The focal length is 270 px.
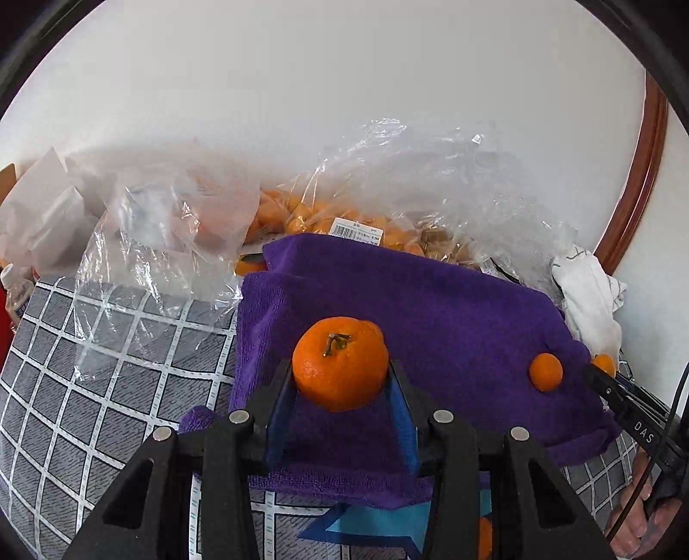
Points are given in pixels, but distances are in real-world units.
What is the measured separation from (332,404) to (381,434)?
7.6 centimetres

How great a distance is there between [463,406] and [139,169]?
39.5 centimetres

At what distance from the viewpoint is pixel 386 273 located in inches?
10.04

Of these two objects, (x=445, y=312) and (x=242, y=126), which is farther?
(x=242, y=126)

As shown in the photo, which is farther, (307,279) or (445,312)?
(445,312)

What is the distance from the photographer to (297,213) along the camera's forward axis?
0.290 metres

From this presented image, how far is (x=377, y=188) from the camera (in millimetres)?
305

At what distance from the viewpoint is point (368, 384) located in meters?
0.100

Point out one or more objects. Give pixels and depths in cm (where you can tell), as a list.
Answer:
- small orange (546,371): 19.0 cm
- checked cover (108,366)
- purple towel (452,310): 26.0 cm

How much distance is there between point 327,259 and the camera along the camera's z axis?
9.39 inches

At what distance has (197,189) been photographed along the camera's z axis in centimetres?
21.9

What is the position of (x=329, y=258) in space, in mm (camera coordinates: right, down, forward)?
(-10, -37, 240)

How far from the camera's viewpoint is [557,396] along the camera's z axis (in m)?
0.197

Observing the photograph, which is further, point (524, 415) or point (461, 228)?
point (461, 228)

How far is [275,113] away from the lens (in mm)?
278

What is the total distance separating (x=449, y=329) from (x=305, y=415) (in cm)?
16.3

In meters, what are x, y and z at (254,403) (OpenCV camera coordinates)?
(-0.029, 0.036, 0.083)

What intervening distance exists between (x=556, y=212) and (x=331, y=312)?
1.611 feet
